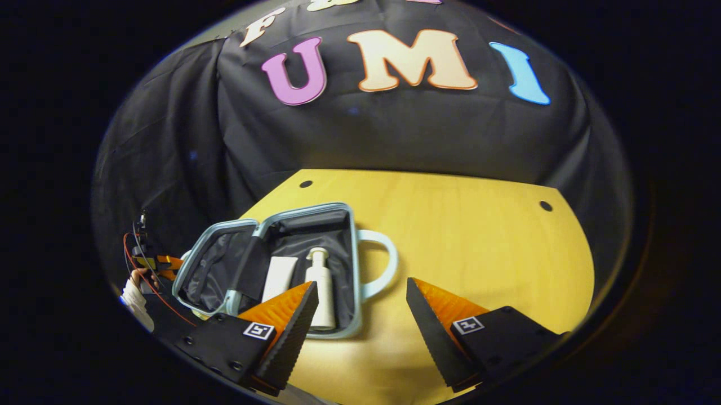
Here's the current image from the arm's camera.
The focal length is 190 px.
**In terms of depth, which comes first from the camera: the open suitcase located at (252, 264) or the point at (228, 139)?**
The open suitcase located at (252, 264)

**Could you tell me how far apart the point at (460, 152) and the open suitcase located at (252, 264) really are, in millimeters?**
683mm

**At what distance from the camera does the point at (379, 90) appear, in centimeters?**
45.1cm

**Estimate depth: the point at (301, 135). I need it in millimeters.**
653mm

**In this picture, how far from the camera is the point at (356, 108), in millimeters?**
517mm

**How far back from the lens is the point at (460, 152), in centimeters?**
51.0cm

